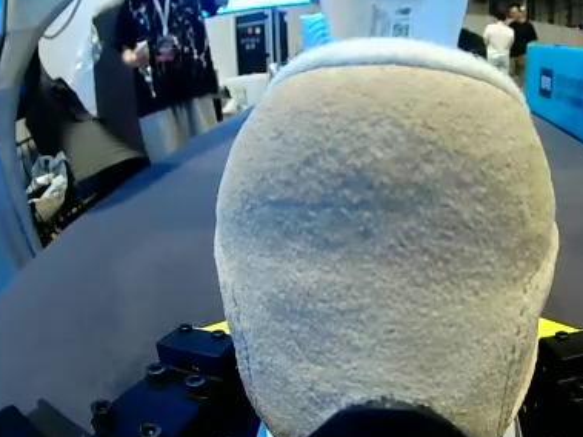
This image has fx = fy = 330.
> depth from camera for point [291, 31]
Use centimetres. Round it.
roughly 413 centimetres
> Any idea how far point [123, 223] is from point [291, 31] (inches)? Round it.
roughly 184 inches
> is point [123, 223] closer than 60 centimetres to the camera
yes
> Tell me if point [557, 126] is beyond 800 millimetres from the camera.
no
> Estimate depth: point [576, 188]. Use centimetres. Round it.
roughly 21 centimetres
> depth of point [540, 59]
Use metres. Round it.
roughly 0.41 metres
